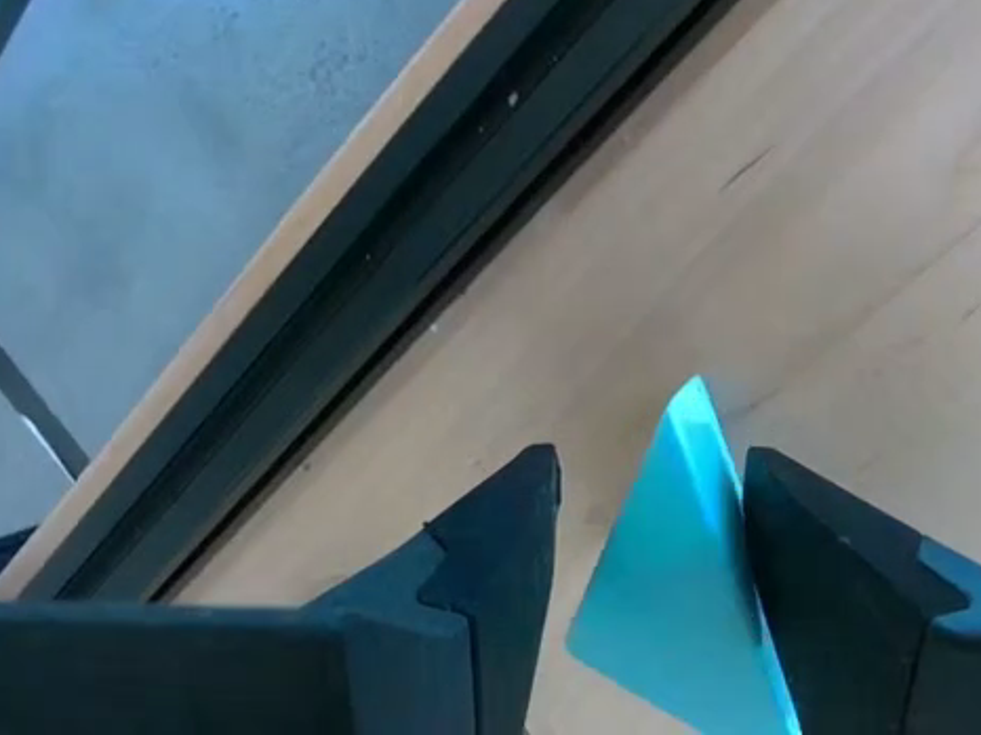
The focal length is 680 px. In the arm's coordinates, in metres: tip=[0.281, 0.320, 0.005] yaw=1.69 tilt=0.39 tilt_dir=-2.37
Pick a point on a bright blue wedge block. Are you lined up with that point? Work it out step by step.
Bright blue wedge block: pixel (657, 546)
Going straight down, the gripper lands at: (651, 481)
Error right in the image: about 0.002 m
Error up in the image: about -0.007 m
Image right, in the arm's axes = (cos(yaw), sin(yaw)) = (cos(1.69), sin(1.69)) = (-0.119, 0.993)
Image up, in the arm's axes = (-sin(yaw), cos(yaw)) = (-0.993, -0.119)
Move = error right * image right + error up * image up = 0.002 * (-0.119, 0.993) + (-0.007) * (-0.993, -0.119) = (0.007, 0.003) m
Target = tip + move = (0.281, 0.320) + (0.007, 0.003) = (0.288, 0.323) m
Length of the move = sqrt(0.007^2 + 0.003^2) = 0.008 m
Lined up (within 0.02 m)? 0.008 < 0.02, so yes
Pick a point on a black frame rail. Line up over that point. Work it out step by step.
Black frame rail: pixel (434, 209)
Going straight down, the gripper lands at: (651, 481)
Error right in the image: about -0.033 m
Error up in the image: about 0.044 m
Image right, in the arm's axes = (cos(yaw), sin(yaw)) = (cos(1.69), sin(1.69)) = (-0.119, 0.993)
Image up, in the arm's axes = (-sin(yaw), cos(yaw)) = (-0.993, -0.119)
Move = error right * image right + error up * image up = -0.033 * (-0.119, 0.993) + 0.044 * (-0.993, -0.119) = (-0.040, -0.038) m
Target = tip + move = (0.281, 0.320) + (-0.040, -0.038) = (0.241, 0.282) m
Length of the move = sqrt((-0.040)^2 + (-0.038)^2) = 0.055 m
Lined up before moving (within 0.02 m)? 0.055 >= 0.02, so no
